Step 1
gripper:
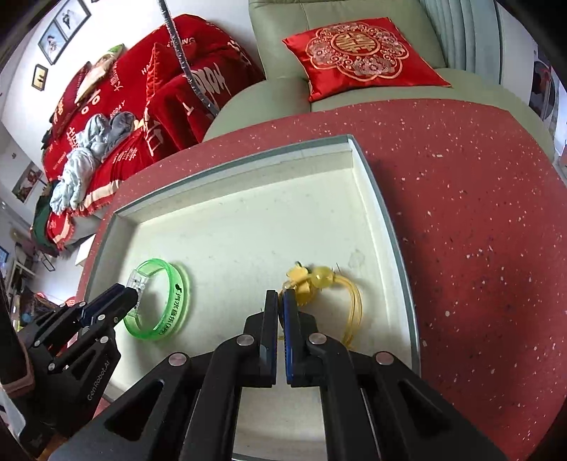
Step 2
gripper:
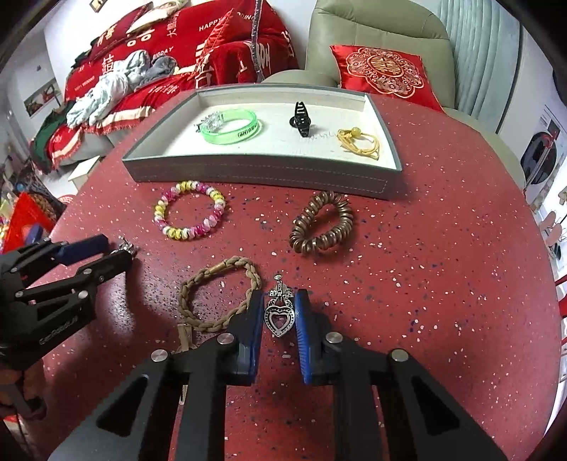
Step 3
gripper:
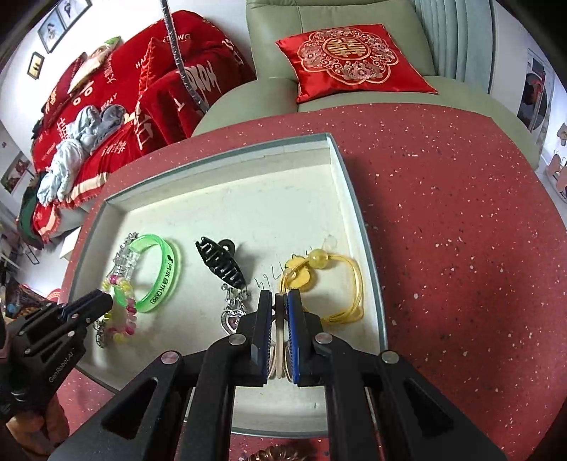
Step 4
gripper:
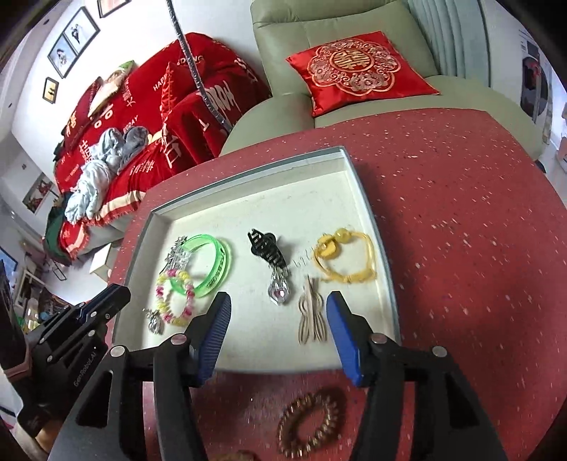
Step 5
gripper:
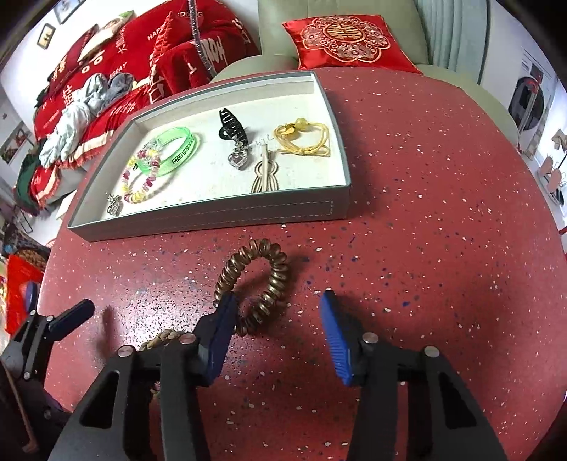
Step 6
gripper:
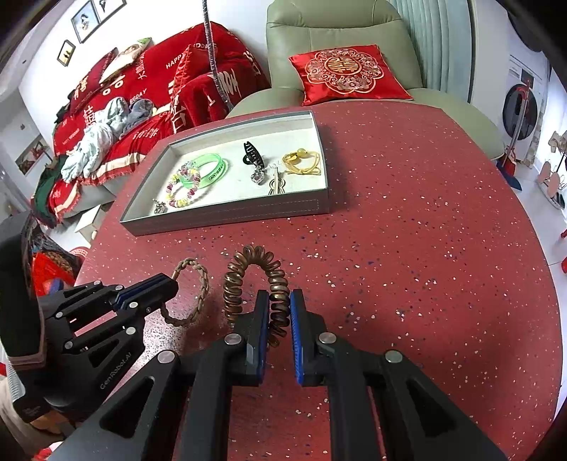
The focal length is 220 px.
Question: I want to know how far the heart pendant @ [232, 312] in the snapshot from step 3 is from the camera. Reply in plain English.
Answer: Somewhere near 13.8cm.

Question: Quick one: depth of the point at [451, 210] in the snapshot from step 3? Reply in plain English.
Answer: The point at [451, 210] in the snapshot from step 3 sits about 14.3cm away.

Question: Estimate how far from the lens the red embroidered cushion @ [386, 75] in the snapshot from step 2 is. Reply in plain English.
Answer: The red embroidered cushion @ [386, 75] in the snapshot from step 2 sits about 52.3cm away.

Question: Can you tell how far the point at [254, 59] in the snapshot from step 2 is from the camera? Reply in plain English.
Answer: The camera is 57.5cm from the point at [254, 59] in the snapshot from step 2.

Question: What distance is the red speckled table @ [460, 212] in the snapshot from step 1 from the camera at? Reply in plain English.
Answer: Maybe 12.5cm.

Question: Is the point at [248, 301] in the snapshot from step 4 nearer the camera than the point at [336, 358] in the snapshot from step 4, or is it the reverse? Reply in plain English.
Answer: Should be the point at [336, 358] in the snapshot from step 4.

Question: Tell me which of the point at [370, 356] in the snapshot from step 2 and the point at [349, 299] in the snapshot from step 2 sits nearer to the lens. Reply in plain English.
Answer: That's the point at [370, 356] in the snapshot from step 2.

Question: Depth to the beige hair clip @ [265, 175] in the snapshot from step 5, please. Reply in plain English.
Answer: The beige hair clip @ [265, 175] in the snapshot from step 5 sits about 17.5cm away.

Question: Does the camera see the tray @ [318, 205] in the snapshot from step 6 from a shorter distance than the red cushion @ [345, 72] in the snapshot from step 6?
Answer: Yes

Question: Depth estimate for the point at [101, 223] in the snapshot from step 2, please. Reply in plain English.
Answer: Its depth is about 19.0cm.

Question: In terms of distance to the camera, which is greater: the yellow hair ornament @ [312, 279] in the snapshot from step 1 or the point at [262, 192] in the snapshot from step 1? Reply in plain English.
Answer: The point at [262, 192] in the snapshot from step 1 is deeper.

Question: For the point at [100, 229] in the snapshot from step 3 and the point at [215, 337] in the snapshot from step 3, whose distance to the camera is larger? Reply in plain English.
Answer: The farther one is the point at [100, 229] in the snapshot from step 3.

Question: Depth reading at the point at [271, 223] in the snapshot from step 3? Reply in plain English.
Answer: About 17.4cm from the camera.

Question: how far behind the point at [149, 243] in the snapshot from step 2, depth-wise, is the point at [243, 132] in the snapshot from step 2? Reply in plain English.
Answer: Just about 6.1cm.

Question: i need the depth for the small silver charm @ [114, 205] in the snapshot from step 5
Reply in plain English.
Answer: The depth is 19.8cm.

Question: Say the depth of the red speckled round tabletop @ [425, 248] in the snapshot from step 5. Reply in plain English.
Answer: Close to 13.0cm.

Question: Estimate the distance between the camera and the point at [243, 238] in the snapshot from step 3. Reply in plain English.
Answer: Approximately 17.3cm.

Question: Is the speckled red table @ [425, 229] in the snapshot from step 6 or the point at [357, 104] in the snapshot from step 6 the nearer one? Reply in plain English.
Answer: It looks like the speckled red table @ [425, 229] in the snapshot from step 6 is nearer.

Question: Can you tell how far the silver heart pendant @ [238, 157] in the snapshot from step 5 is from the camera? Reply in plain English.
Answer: Somewhere near 18.7cm.

